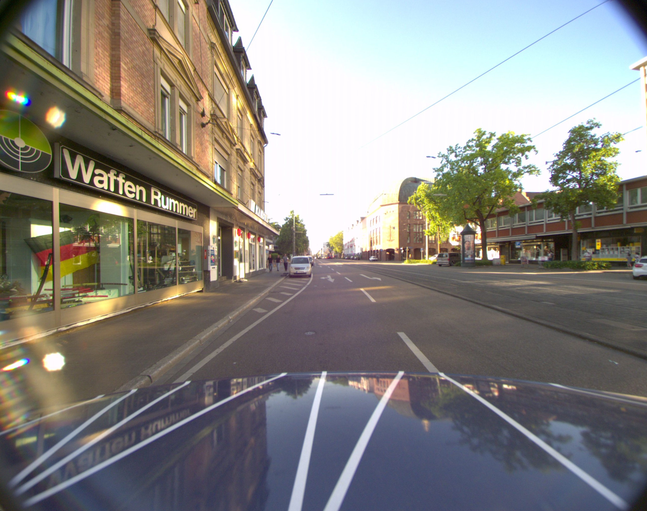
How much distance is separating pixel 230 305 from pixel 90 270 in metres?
3.59

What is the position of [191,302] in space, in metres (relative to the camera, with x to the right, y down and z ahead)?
(-4.71, 1.57, 8.05)

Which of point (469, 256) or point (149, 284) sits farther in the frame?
point (469, 256)

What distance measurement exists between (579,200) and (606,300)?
2101cm

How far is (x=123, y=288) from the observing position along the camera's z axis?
551cm

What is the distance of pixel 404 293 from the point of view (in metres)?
9.53

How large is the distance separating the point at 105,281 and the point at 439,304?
30.3 ft

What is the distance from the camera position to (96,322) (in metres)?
4.74

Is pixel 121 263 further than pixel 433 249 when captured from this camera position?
No

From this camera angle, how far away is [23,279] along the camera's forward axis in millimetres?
4317

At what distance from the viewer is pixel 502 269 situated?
2519 cm

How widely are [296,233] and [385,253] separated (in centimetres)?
2592

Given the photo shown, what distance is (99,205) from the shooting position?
4856 millimetres

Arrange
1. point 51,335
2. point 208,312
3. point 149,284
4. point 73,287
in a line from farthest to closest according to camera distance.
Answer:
1. point 149,284
2. point 208,312
3. point 73,287
4. point 51,335

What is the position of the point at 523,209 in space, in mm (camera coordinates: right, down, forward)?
(26556, -6480, 30345)

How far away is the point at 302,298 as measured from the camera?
29.5 ft

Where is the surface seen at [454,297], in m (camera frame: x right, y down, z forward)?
(4.55, 1.39, 7.96)

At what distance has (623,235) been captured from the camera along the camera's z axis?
22381mm

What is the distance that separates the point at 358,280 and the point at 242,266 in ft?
24.0

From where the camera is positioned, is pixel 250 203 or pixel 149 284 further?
pixel 250 203

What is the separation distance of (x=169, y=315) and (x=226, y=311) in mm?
1474

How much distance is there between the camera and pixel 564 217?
2306 centimetres

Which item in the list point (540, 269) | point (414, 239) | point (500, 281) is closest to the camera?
point (500, 281)
